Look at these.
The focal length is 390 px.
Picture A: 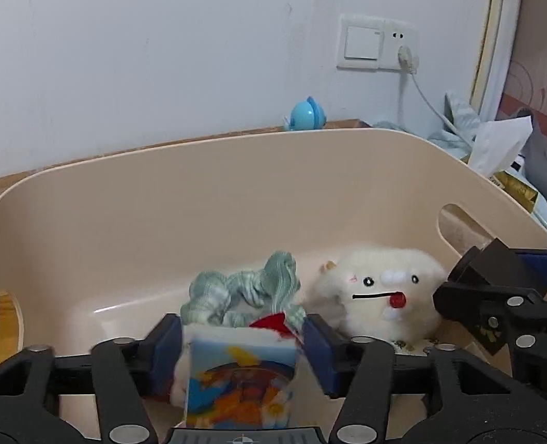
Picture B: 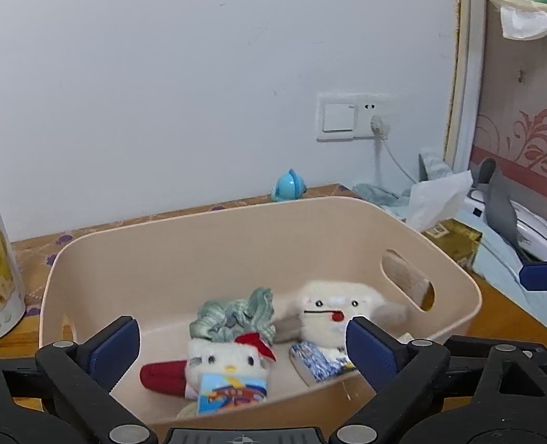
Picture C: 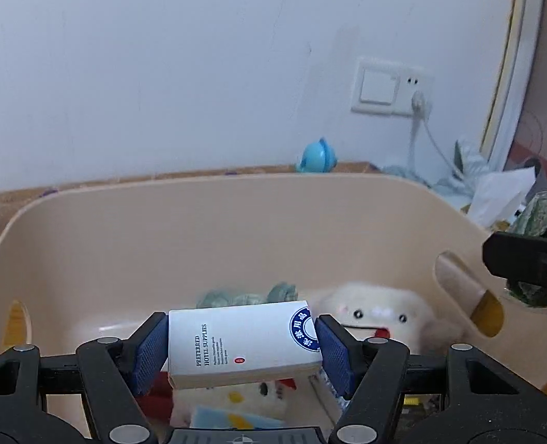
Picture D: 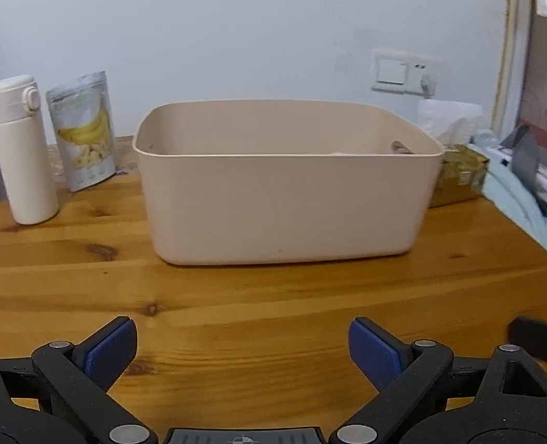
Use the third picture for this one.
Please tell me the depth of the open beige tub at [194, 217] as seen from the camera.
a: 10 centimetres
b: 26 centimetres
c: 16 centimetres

b

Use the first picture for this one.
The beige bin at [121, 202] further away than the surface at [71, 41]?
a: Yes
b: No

b

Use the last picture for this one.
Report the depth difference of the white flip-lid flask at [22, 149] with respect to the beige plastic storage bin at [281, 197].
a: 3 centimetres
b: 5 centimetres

b

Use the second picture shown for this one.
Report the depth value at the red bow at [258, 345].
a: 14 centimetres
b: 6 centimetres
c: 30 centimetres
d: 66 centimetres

c

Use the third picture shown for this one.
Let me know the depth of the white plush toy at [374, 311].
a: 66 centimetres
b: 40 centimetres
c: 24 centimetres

c

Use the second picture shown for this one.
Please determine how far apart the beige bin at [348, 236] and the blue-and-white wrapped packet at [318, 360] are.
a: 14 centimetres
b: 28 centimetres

a

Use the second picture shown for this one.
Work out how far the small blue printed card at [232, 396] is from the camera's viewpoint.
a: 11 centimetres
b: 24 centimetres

b

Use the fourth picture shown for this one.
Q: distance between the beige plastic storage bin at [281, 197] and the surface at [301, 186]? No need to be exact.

2 centimetres

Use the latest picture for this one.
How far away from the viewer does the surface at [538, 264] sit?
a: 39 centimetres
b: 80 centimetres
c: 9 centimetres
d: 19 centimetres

a

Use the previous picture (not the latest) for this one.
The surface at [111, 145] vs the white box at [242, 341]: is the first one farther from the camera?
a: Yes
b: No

a

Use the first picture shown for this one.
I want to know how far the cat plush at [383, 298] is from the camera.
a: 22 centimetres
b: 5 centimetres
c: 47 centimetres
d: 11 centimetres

a

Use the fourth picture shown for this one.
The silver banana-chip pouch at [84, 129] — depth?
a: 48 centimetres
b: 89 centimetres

a

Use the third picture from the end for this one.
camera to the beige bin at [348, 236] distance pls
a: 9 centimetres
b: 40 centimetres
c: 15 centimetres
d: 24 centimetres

b

